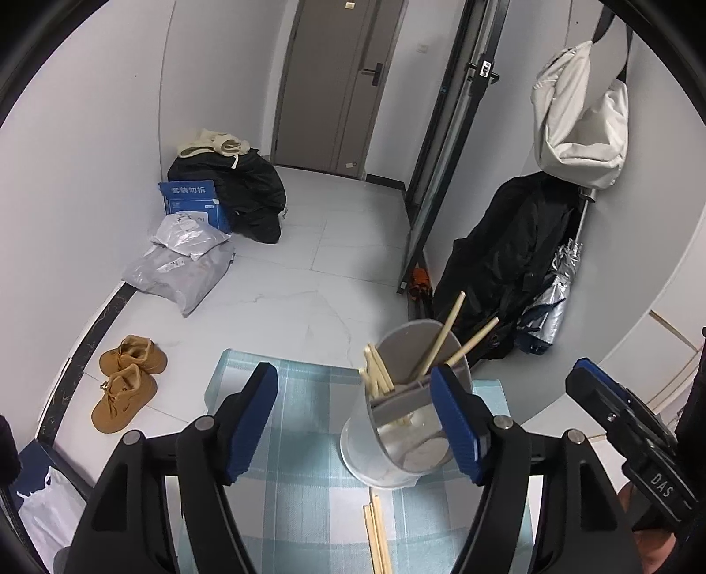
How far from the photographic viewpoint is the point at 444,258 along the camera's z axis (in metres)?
1.103

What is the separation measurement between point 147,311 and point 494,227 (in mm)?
1158

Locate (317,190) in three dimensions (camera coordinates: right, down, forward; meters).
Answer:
(-0.263, -0.827, 1.917)

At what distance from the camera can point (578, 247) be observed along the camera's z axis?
365mm

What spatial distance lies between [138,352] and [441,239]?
1.262 meters

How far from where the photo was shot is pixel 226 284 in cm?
103.5

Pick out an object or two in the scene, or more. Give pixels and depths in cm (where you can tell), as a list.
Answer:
- round metal utensil holder (399,455)
- folded umbrella (552,300): 38.0 cm
- black coat (508,260): 41.4 cm
- blue box (192,200): 97.6 cm
- blue checked cloth (305,477): 26.1 cm

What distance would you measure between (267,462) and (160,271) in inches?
35.65

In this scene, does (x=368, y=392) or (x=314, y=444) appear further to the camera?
(x=314, y=444)

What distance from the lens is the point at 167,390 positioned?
2.163 feet

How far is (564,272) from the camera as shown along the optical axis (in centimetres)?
37.8

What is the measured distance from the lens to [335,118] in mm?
1927

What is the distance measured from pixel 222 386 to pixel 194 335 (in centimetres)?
63.3

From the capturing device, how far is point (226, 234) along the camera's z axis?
108.9 cm

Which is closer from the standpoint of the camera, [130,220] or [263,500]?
[263,500]

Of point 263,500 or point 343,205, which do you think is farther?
point 343,205

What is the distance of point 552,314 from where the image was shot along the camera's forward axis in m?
0.387

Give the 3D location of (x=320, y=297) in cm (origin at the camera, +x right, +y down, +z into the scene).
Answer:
(-12.9, -1.4, 110.1)
